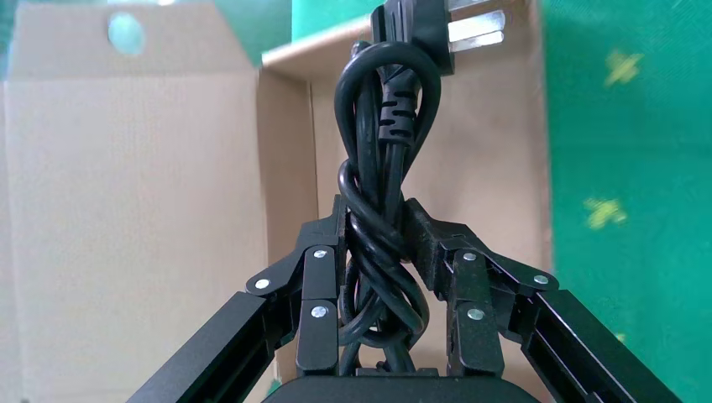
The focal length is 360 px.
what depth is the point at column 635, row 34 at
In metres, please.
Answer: 0.209
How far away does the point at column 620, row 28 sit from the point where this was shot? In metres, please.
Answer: 0.212
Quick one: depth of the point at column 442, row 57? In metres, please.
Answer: 0.139
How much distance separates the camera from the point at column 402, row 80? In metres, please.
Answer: 0.137
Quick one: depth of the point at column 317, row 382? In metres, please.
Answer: 0.072
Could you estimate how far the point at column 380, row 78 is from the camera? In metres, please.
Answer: 0.142
